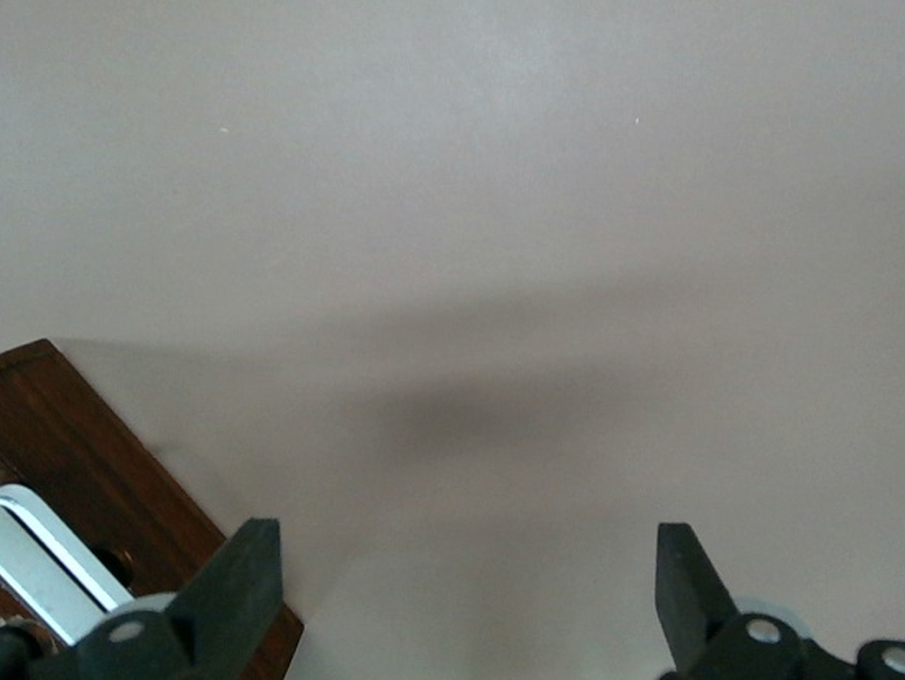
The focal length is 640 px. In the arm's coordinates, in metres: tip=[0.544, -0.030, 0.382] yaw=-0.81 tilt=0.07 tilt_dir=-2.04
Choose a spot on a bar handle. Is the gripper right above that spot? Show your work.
Bar handle: at (40, 573)
Going straight down, the gripper lands at: (483, 253)
Offset right in the image ~ -0.288 m
Offset up in the image ~ -0.178 m
Image right, in the arm's axes = (cos(yaw), sin(yaw)) = (cos(-0.81), sin(-0.81)) = (0.689, -0.724)
Image up, in the arm's axes = (-sin(yaw), cos(yaw)) = (0.724, 0.689)
Move = offset right * image right + offset up * image up = -0.288 * (0.689, -0.724) + (-0.178) * (0.724, 0.689) = (-0.327, 0.086) m
Target = tip + move = (0.544, -0.030) + (-0.327, 0.086) = (0.217, 0.056) m
Distance to move = sqrt((-0.327)**2 + 0.086**2) = 0.338 m
Lined up (within 0.02 m)? 0.338 >= 0.02, so no
